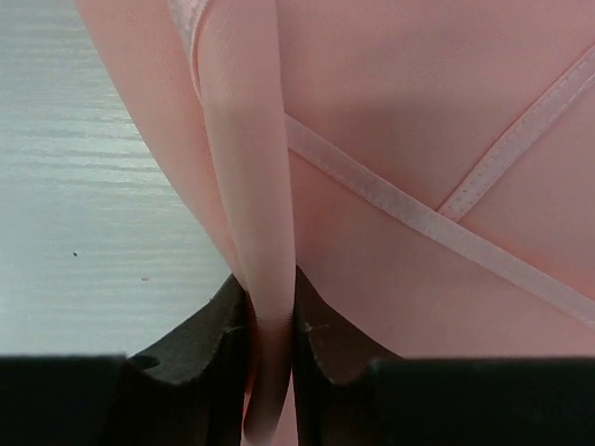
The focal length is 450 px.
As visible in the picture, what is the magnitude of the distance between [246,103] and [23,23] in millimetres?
66

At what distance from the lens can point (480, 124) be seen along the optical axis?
132 millimetres

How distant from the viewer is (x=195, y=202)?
0.139 meters

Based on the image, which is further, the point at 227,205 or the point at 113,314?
the point at 113,314

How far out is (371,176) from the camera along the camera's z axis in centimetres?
13.6

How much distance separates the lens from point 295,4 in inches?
4.62

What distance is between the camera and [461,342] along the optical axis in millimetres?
160

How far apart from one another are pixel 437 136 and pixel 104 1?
99 mm

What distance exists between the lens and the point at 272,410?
4.90 inches

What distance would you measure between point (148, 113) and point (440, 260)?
101 millimetres

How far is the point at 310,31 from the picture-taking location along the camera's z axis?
0.396ft

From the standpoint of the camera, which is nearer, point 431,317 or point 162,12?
point 162,12

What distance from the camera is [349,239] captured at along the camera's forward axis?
144mm

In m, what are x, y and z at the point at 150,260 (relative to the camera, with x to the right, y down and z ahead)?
(-0.049, 0.012, 0.148)

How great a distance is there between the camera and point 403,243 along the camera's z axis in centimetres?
14.5

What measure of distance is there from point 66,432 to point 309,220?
11.4 centimetres

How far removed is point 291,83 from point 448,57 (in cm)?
4.3

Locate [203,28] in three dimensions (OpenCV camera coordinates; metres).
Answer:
(-0.024, -0.050, 0.113)

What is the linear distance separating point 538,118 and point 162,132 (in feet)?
0.357

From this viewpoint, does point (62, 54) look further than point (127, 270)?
No

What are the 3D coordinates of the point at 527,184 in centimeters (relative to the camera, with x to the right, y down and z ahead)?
(6.9, -1.2, 14.0)
